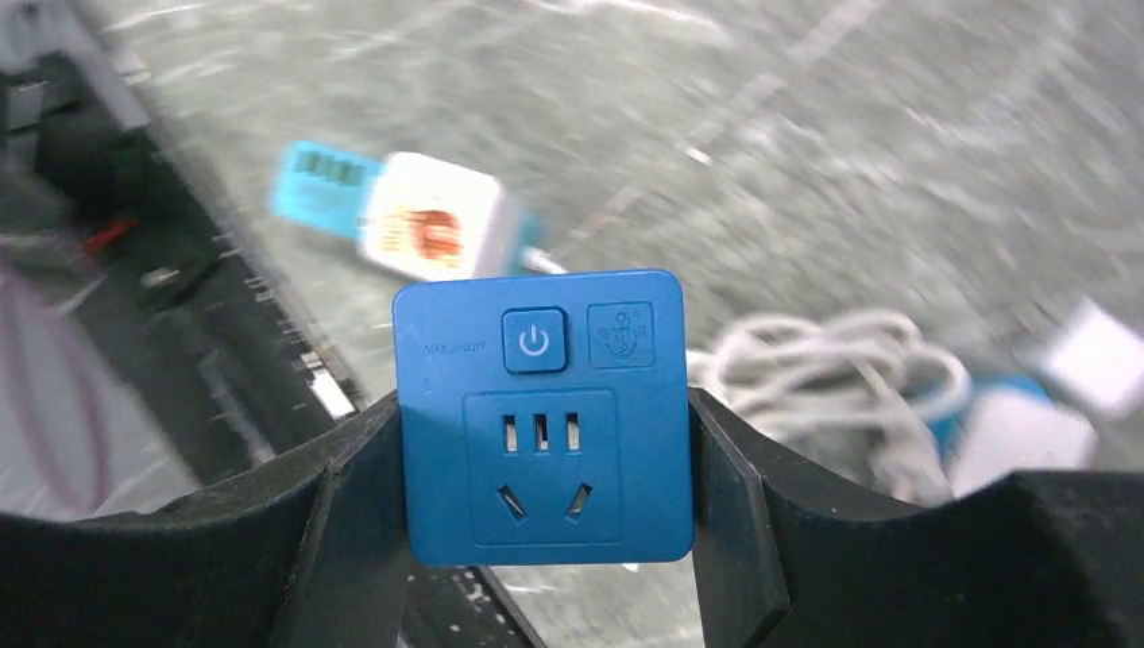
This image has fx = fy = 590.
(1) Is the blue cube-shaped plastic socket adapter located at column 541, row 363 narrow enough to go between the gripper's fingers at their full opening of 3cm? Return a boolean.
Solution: false
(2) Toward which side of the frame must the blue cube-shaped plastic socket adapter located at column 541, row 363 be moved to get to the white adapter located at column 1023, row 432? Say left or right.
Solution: right
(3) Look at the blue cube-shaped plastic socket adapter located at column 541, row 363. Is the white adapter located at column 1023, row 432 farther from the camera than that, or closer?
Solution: farther
